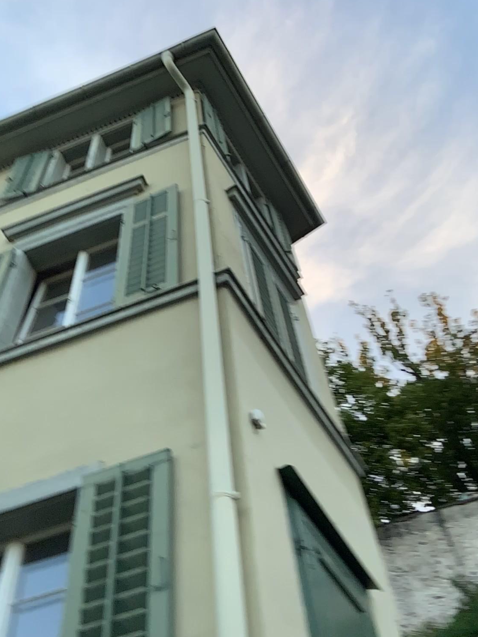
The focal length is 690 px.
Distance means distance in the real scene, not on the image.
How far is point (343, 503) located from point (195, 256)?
6.38ft

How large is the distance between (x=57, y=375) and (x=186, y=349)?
0.89 meters

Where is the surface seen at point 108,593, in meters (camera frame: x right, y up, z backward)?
(-0.51, -1.08, -2.71)

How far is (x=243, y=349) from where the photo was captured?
13.1 ft

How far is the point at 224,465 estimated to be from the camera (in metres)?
3.03

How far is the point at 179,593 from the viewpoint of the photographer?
2.63 m

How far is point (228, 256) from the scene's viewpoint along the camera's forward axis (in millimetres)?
4752

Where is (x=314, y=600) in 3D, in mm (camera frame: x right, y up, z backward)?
(336, -1255, -3122)

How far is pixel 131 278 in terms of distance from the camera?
486 cm

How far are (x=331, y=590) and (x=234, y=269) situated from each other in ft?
7.08

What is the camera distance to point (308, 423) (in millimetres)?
4681

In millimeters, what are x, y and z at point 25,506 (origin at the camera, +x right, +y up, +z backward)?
(-1074, -947, -3443)

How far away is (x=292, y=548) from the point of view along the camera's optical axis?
10.5ft

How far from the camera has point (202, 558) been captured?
9.04 ft

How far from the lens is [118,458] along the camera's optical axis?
11.3 feet
